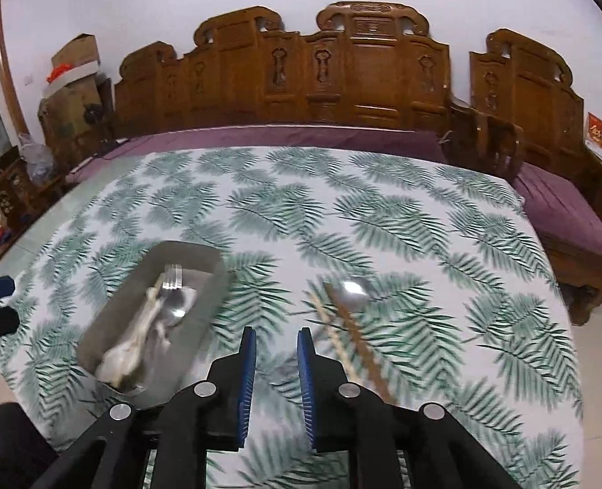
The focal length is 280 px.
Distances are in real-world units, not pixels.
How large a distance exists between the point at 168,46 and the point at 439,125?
159.2cm

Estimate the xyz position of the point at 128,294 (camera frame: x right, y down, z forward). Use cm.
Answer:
(-22.7, 6.3, 31.0)

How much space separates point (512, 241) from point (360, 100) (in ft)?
3.299

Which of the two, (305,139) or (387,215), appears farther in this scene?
(305,139)

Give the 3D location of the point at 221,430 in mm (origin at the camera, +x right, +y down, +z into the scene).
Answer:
(-21, 51, 61)

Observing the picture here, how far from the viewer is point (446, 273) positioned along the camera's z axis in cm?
35.1

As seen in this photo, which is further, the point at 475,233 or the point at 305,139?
the point at 305,139

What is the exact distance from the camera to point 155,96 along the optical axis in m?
1.432

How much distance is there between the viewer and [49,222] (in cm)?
59.3

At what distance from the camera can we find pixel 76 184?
118.3 cm

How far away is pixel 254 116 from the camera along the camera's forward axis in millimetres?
1329

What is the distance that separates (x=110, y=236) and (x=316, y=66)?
1.167 m

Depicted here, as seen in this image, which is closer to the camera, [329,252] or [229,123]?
[329,252]

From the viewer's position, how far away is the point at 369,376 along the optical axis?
0.826 ft

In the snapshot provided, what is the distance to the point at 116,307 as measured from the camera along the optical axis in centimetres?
28.9

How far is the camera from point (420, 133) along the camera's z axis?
109.9 cm

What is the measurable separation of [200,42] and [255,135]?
29.69 inches

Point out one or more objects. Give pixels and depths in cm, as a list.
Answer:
- grey metal tray (211, 298): 30.3 cm
- metal spoon (352, 289): 31.0 cm
- table (412, 217): 45.1 cm
